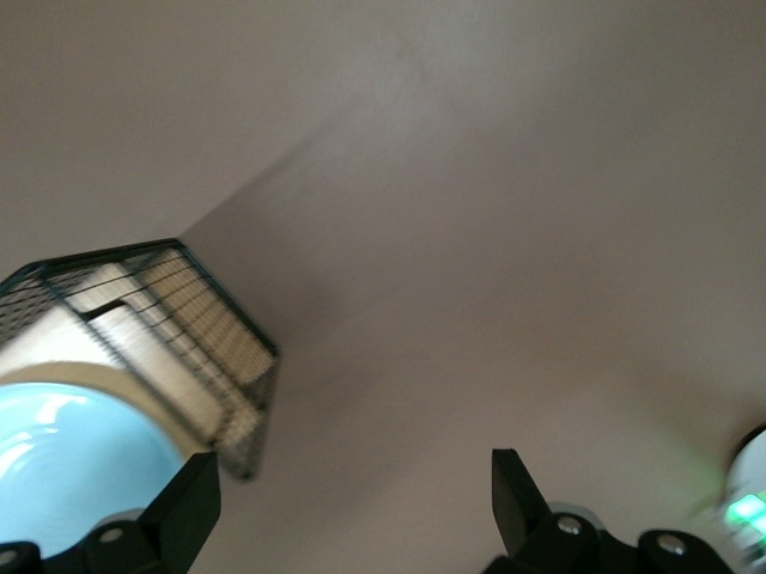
Q: Camera view: the basket at (204, 323) left or right of the gripper? Answer in JSON.
A: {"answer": "left"}
Q: Can you tell how far the basket at (204, 323) is from the camera in inches? Answer in JSON.
A: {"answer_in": 17.4}
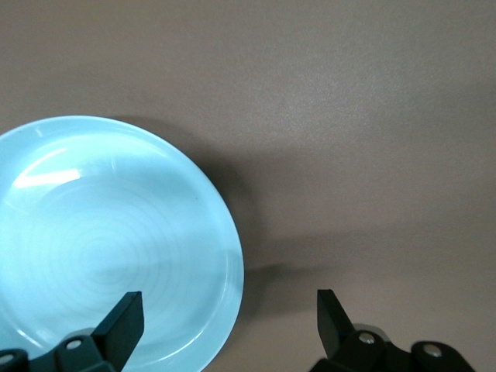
Q: Camera view: the plate at (108, 249) left or right of the gripper? Answer in JSON.
A: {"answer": "left"}
Q: Can you tell how far the plate at (108, 249) is from the camera in inches? Answer in JSON.
A: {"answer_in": 7.8}
